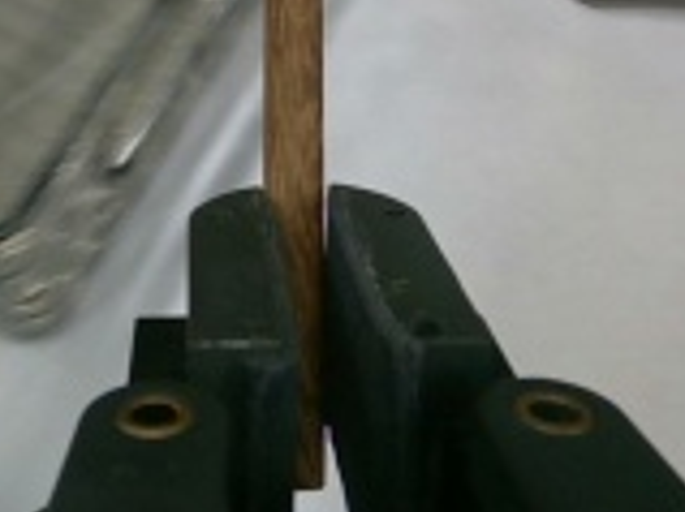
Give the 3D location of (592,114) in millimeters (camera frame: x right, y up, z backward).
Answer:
(68, 40, -269)

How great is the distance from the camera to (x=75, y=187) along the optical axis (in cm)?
23.4

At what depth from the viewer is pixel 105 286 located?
22.9 cm

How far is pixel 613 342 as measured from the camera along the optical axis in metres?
0.249

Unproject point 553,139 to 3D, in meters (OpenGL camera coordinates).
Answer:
(0.057, 0.032, -0.264)

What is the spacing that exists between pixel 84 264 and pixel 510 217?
0.112 m

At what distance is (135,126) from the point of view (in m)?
0.242

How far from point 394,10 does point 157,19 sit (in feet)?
0.222

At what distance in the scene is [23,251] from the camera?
22.6 cm

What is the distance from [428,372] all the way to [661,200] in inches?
8.11

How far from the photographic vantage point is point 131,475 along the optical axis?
0.062 meters

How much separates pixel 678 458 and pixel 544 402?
0.603ft

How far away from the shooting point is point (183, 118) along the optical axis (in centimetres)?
24.5

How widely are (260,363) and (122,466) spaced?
1.4cm

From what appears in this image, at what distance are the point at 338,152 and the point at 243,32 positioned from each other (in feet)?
0.144

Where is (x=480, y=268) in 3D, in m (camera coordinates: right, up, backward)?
(0.035, -0.003, -0.249)

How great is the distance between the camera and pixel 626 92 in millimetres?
273

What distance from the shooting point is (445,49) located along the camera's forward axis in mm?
268

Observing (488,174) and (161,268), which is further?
(488,174)

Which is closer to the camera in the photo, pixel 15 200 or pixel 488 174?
pixel 15 200
